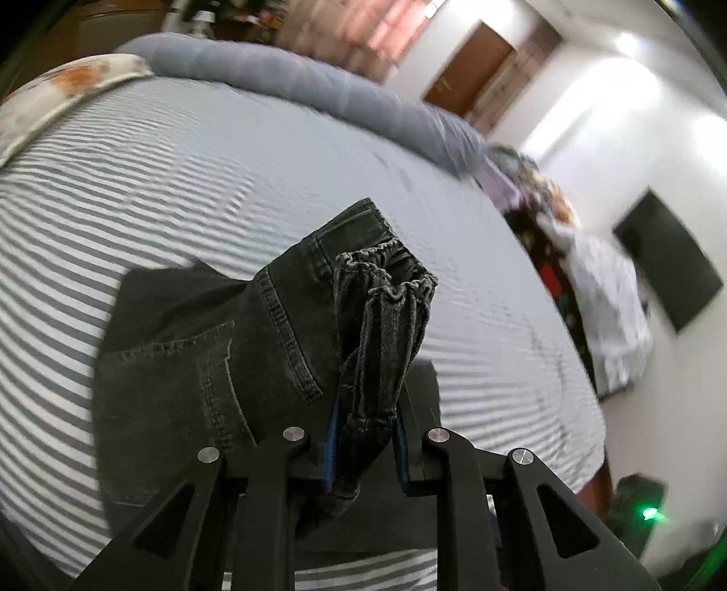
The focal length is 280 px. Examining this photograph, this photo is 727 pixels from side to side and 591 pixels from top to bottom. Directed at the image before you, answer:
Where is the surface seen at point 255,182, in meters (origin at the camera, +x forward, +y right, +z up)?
(0.362, -0.163, 0.184)

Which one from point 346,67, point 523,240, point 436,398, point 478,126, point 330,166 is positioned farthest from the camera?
point 478,126

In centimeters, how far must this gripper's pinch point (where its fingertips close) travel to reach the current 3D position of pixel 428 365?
20.3

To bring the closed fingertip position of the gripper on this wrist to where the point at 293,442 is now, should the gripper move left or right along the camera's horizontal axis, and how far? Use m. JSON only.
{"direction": "left", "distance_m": 0.020}

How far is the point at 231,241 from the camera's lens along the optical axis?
0.28 meters

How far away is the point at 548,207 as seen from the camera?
169.6cm

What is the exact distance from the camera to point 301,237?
1.112 ft

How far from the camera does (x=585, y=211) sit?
1.74 m

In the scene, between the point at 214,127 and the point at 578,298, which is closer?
the point at 214,127

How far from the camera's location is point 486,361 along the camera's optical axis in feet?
1.26

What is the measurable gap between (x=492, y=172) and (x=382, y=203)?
2.09 metres

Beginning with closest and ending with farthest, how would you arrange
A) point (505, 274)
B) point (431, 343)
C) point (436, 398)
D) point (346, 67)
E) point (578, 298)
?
1. point (436, 398)
2. point (431, 343)
3. point (505, 274)
4. point (578, 298)
5. point (346, 67)

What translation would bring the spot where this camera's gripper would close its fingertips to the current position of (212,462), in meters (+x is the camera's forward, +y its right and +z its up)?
(-0.071, -0.041, -0.007)

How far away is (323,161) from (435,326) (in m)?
0.39

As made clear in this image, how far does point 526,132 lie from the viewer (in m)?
2.34

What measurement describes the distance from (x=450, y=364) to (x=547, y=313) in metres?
0.54

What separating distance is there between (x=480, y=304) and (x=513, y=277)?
0.894ft

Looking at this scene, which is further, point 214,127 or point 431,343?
point 214,127

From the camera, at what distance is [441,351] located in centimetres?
34.5

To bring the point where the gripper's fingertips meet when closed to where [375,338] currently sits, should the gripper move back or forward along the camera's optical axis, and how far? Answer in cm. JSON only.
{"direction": "back", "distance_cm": 4.4}

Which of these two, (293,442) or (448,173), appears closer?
(293,442)

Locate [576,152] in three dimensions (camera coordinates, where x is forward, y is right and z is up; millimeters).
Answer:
(1800, 2028, 1482)

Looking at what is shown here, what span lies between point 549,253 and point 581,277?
0.36m

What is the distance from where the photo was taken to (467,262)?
0.55 m

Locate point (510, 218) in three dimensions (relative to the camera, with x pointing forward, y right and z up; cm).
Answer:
(187.9, 111.8, 68.3)

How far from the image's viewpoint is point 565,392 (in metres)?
0.48

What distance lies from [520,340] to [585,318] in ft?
4.20
